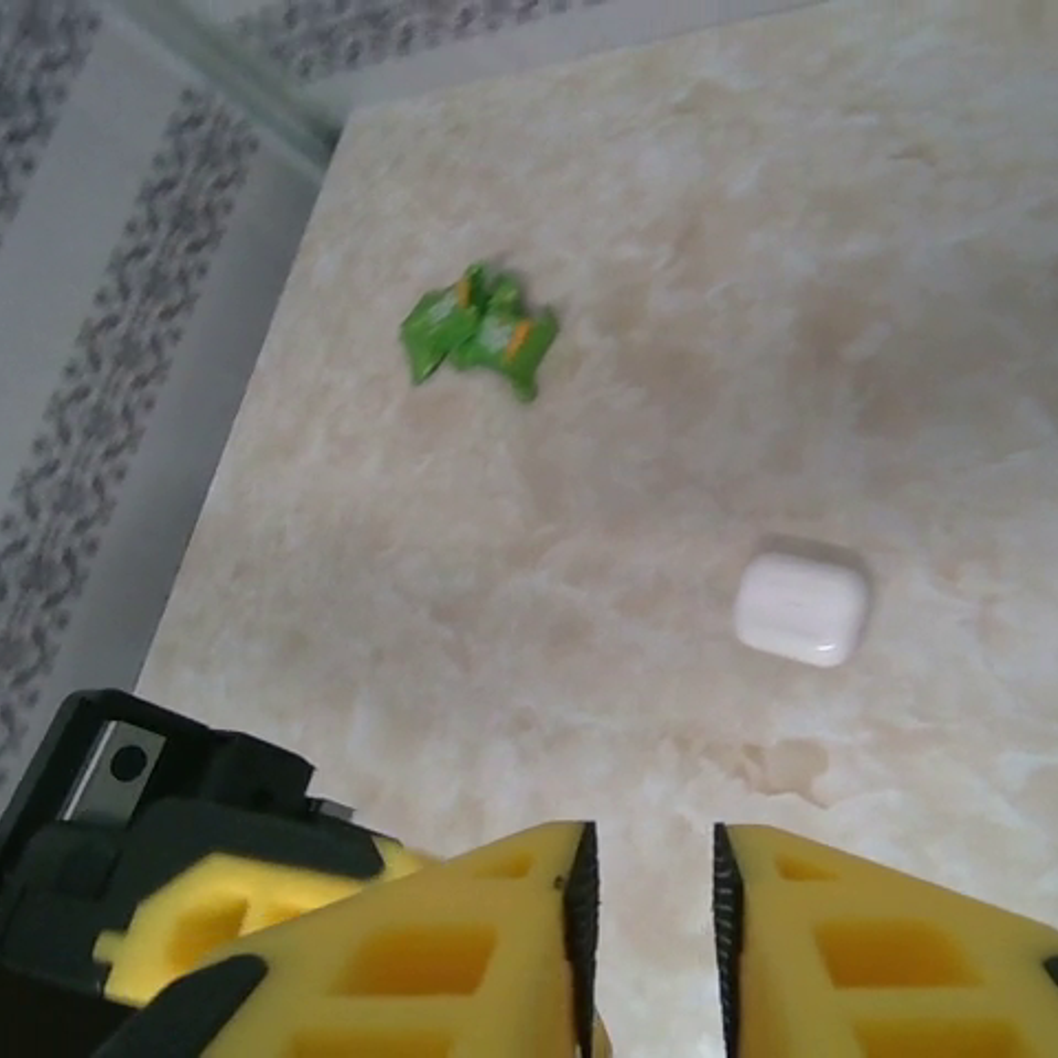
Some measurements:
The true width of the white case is 2 inches.
